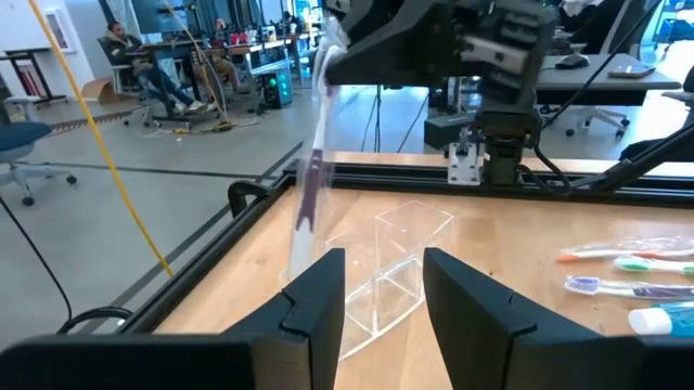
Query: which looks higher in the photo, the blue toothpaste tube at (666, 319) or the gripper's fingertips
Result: The gripper's fingertips
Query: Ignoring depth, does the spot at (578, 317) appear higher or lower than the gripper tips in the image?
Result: Lower
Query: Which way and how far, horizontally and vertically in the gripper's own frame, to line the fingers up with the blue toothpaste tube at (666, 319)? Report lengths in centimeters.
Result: Right: 26.7 centimeters, then down: 14.8 centimeters
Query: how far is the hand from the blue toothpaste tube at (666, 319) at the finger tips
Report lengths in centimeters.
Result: 34.3 centimeters
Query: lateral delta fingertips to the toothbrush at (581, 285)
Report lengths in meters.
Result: Right: 0.229 meters
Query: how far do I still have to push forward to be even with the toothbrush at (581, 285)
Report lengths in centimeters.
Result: 21.2 centimeters
